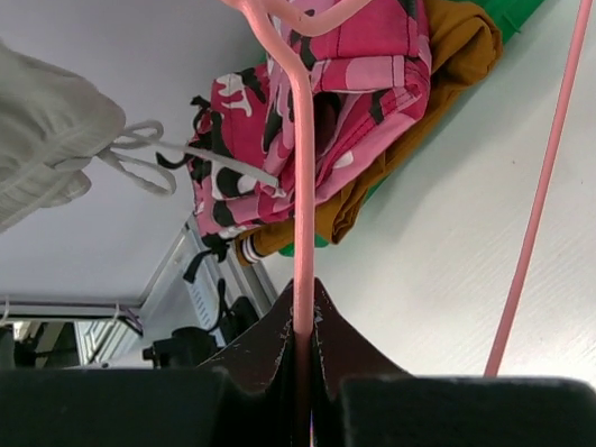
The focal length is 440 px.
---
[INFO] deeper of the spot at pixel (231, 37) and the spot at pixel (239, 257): The spot at pixel (231, 37).
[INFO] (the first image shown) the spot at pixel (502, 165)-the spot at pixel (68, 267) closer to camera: The spot at pixel (502, 165).
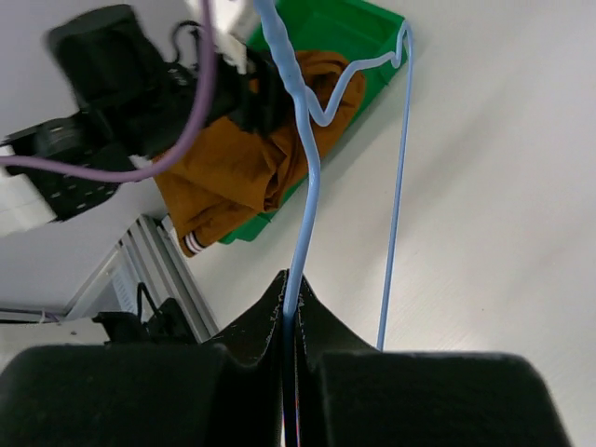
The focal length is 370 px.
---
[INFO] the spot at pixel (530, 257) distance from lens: 13.9 inches.
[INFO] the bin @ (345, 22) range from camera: 21.7 inches.
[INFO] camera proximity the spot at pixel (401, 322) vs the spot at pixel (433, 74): The spot at pixel (401, 322).
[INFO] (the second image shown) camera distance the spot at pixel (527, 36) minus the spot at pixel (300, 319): 12.5 inches.
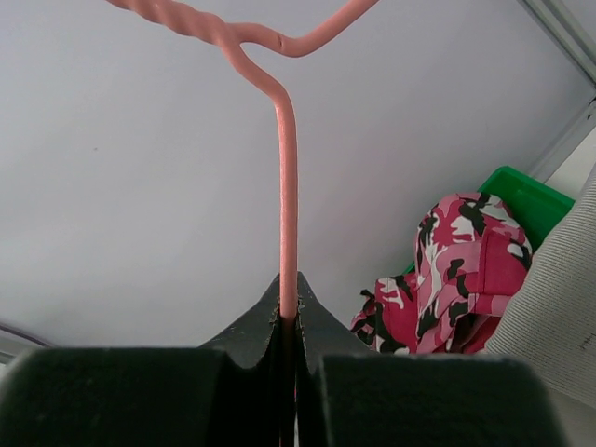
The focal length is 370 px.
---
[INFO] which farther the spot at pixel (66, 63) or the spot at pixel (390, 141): The spot at pixel (390, 141).
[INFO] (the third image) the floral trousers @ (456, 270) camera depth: 18.8 inches.
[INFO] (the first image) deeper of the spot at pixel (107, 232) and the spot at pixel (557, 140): The spot at pixel (107, 232).
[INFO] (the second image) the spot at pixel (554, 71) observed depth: 15.2 inches.
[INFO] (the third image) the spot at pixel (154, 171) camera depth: 23.5 inches.
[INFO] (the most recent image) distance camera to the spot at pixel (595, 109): 24.5 inches.
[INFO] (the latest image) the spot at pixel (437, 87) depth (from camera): 24.0 inches.
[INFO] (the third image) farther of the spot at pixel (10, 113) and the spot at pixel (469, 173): The spot at pixel (469, 173).
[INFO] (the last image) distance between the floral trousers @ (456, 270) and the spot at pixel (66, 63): 24.0 inches.
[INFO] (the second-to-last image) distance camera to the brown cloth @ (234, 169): 17.6 inches.
